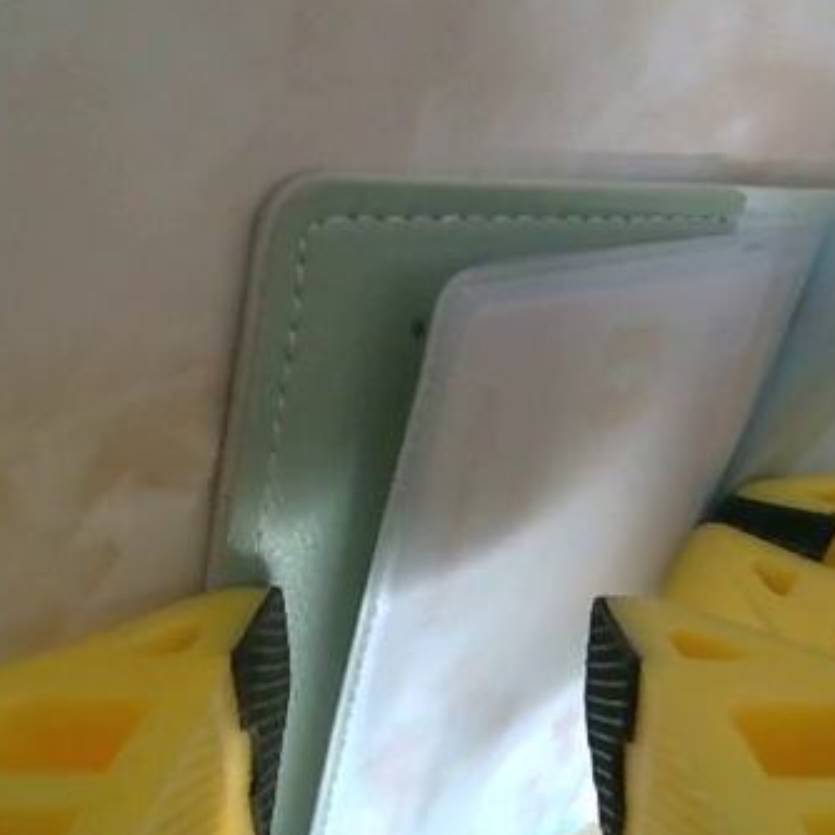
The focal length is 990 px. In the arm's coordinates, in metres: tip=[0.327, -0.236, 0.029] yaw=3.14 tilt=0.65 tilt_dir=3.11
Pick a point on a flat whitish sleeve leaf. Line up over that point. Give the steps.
Flat whitish sleeve leaf: pixel (548, 423)
Going straight down, the gripper lands at: (409, 608)
Error right in the picture ~ 0.017 m
Error up in the picture ~ 0.016 m
Picture right, in the arm's axes = (cos(yaw), sin(yaw)) = (cos(3.14), sin(3.14)) = (-1.000, 0.002)
Picture up, in the arm's axes = (-sin(yaw), cos(yaw)) = (-0.002, -1.000)
Move = error right * picture right + error up * picture up = 0.017 * (-1.000, 0.002) + 0.016 * (-0.002, -1.000) = (-0.017, -0.016) m
Goal = tip + move = (0.327, -0.236) + (-0.017, -0.016) = (0.310, -0.252) m
Distance to move = sqrt((-0.017)**2 + (-0.016)**2) = 0.023 m
Already lined up (within 0.02 m)? 0.023 >= 0.02, so no
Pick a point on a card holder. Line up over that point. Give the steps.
Card holder: pixel (311, 396)
Going straight down, the gripper lands at: (409, 608)
Error right in the picture ~ -0.007 m
Error up in the picture ~ 0.025 m
Picture right, in the arm's axes = (cos(yaw), sin(yaw)) = (cos(3.14), sin(3.14)) = (-1.000, 0.002)
Picture up, in the arm's axes = (-sin(yaw), cos(yaw)) = (-0.002, -1.000)
Move = error right * picture right + error up * picture up = -0.007 * (-1.000, 0.002) + 0.025 * (-0.002, -1.000) = (0.007, -0.025) m
Goal = tip + move = (0.327, -0.236) + (0.007, -0.025) = (0.334, -0.261) m
Distance to move = sqrt(0.007**2 + (-0.025)**2) = 0.026 m
Already lined up (within 0.02 m)? 0.026 >= 0.02, so no
